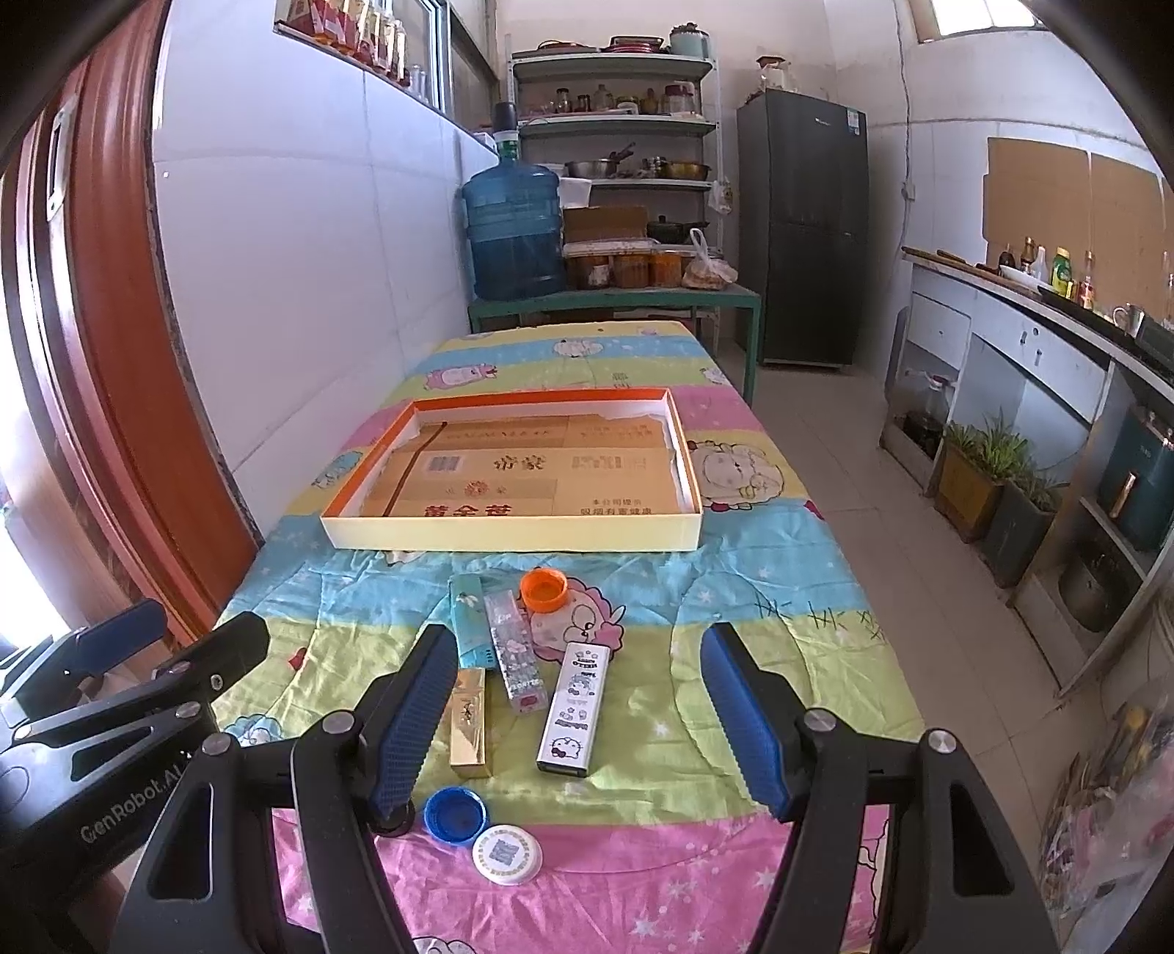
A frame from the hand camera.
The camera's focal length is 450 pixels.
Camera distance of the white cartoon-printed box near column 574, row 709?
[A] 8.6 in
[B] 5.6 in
A
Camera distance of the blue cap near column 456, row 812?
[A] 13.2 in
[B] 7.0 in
B
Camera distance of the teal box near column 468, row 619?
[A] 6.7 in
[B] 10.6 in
B
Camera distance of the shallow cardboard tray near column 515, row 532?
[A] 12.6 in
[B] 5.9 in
A
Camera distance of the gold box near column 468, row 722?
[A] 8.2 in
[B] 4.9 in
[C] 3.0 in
A
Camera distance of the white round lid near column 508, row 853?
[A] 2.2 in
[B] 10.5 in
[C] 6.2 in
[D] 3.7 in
C
